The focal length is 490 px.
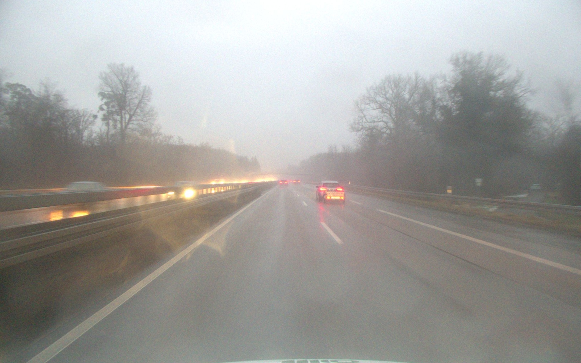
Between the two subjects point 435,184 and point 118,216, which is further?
point 435,184

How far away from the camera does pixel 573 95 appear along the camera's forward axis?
105 feet

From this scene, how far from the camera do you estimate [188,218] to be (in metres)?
17.2

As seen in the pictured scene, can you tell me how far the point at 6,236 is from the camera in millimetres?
6050

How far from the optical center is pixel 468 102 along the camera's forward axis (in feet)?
195

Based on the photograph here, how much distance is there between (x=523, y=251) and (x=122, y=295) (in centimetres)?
892

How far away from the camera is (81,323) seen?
17.0 feet

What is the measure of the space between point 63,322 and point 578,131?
33.9 m

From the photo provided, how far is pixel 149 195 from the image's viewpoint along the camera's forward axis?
1331 cm

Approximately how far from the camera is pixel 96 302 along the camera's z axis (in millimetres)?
6071

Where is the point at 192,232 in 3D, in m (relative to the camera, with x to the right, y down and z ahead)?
(-2.93, 1.47, 13.91)

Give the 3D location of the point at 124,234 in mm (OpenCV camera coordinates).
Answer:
(-4428, 1389, 12677)

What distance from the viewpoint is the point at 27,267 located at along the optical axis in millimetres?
6844

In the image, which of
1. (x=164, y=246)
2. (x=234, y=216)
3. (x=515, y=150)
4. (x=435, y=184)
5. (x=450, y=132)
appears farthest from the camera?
(x=515, y=150)

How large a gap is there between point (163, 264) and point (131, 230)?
3771 millimetres

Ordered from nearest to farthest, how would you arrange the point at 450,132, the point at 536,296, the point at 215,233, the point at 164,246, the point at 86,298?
the point at 86,298
the point at 536,296
the point at 164,246
the point at 215,233
the point at 450,132

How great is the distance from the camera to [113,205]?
10.7 meters

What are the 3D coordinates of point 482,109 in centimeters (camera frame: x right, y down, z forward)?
(2274, -806, 5944)

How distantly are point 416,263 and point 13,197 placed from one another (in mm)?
6842

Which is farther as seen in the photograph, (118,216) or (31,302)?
(118,216)

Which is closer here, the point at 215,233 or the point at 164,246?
the point at 164,246

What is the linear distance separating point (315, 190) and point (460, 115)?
1432 inches

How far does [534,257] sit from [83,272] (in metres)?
8.53
